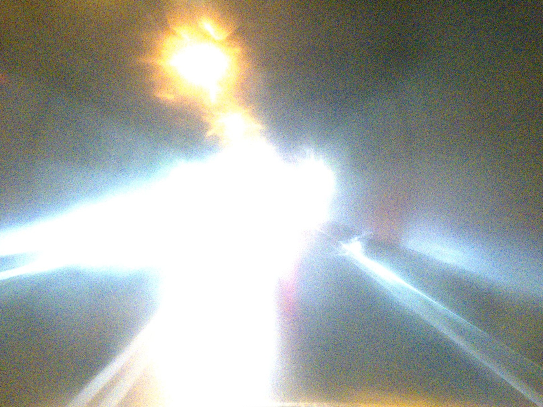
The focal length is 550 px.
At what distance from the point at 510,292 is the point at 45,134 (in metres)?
13.1

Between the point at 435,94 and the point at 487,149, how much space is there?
9.09 ft

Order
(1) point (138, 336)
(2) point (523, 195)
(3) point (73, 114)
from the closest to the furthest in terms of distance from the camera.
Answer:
(1) point (138, 336) → (2) point (523, 195) → (3) point (73, 114)

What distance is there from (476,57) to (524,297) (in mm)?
4268

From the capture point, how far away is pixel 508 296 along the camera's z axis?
7729 mm

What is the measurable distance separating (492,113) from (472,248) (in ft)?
7.88

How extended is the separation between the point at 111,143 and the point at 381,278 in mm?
14535

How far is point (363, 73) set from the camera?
15960 mm

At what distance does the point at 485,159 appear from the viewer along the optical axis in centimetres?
1005

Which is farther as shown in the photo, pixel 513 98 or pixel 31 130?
pixel 31 130

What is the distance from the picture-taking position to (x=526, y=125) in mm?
8137

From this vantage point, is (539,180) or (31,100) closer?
(539,180)

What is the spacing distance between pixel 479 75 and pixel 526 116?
186cm

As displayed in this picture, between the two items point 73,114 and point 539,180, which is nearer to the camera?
point 539,180

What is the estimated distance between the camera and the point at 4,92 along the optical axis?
1332 cm

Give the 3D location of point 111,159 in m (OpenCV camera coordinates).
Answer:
(-6.38, -1.68, 22.04)

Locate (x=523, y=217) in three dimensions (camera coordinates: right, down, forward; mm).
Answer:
(3917, 210, 8400)

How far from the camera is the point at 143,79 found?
16850 mm

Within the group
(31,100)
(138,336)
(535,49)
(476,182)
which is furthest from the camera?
(31,100)

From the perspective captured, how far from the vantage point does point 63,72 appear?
1511cm

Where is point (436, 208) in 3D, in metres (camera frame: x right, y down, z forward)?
(3.83, 0.11, 12.64)

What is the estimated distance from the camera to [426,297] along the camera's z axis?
781cm

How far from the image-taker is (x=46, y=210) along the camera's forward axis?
16.1 m
